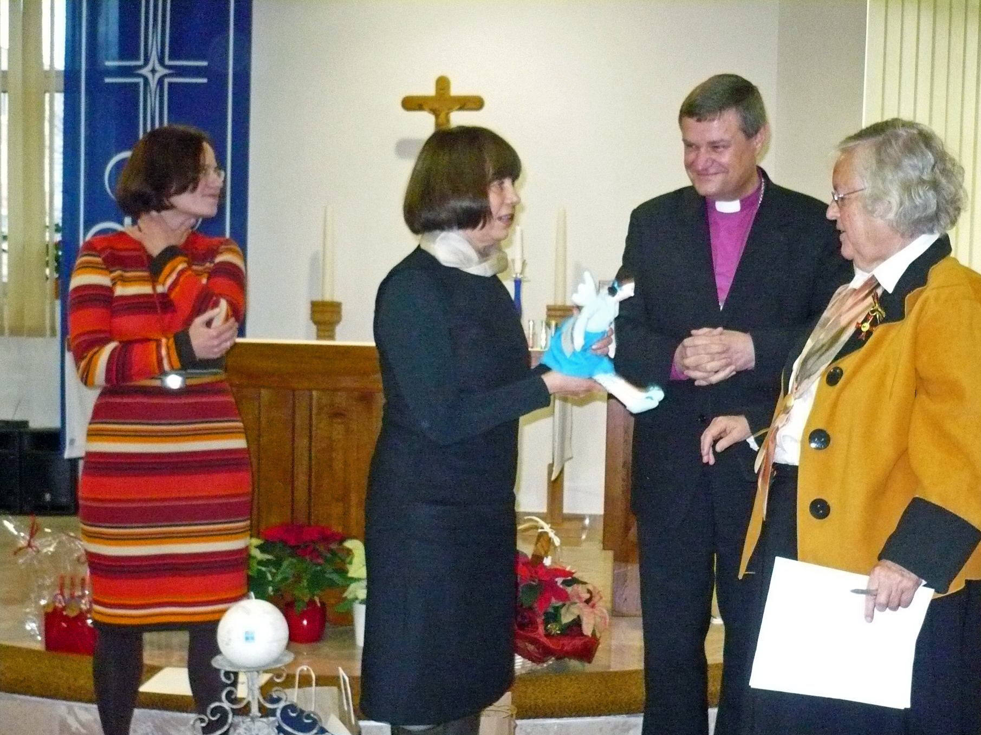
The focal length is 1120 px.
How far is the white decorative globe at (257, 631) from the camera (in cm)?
210.0
